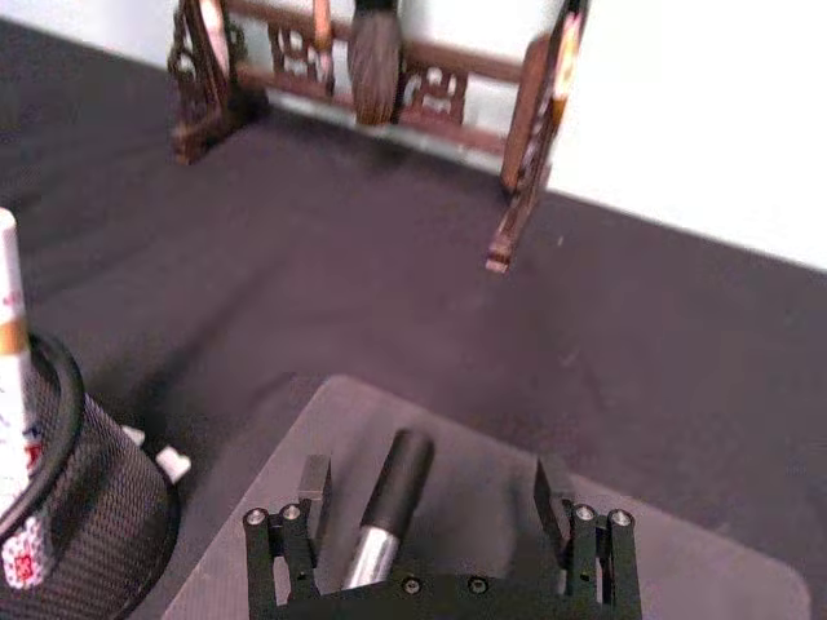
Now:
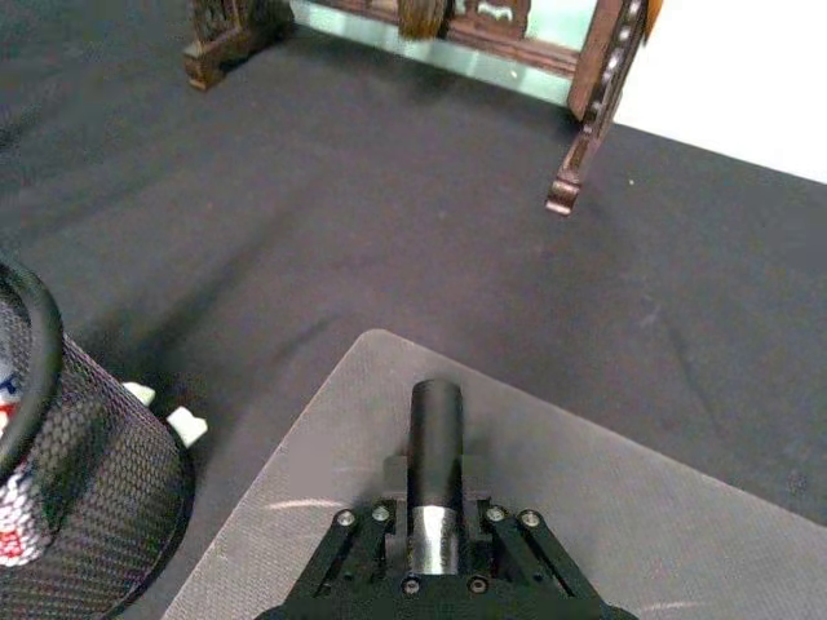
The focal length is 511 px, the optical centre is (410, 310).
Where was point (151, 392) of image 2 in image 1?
[142, 434]
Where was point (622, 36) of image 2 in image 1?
[536, 129]
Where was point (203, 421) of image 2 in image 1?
[187, 459]
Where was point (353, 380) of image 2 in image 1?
[318, 419]
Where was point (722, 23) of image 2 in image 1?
[622, 114]
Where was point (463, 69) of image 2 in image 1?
[416, 145]
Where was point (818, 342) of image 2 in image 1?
[709, 376]
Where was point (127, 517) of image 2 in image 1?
[121, 541]
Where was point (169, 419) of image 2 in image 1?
[158, 457]
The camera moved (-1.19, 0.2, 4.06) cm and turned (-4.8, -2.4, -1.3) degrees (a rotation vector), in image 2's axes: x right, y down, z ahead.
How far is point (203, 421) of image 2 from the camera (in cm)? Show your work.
Match in image 1: (187, 459)
Lens distortion: small
Corrected for the turn = (187, 459) rotated by (4.8, 2.4, 1.3) degrees = (213, 407)
Parallax in y = 407 - 421 = -14 px
Pixels from centre = 407 - 310 = 97 px
Depth = (focal length * move down - pixels from centre * move ahead) / parallax = (511 * 0.2 - 97 * 4.06) / (-14) = (102.2 - 393.82) / (-14) = -291.62 / (-14) = 20.8 cm
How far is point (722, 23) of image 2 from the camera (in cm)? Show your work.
Match in image 1: (622, 114)
Lens distortion: small
Corrected for the turn = (622, 114) rotated by (4.8, 2.4, 1.3) degrees = (661, 64)
Parallax in x = 661 - 722 = -61 px
Pixels from centre = 661 - 410 = 251 px
Depth = (focal length * move right - pixels from centre * move ahead) / parallax = (511 * (-1.19) - 251 * 4.06) / (-61) = (-608.09 - 1019.06) / (-61) = -1627.15 / (-61) = 26.7 cm
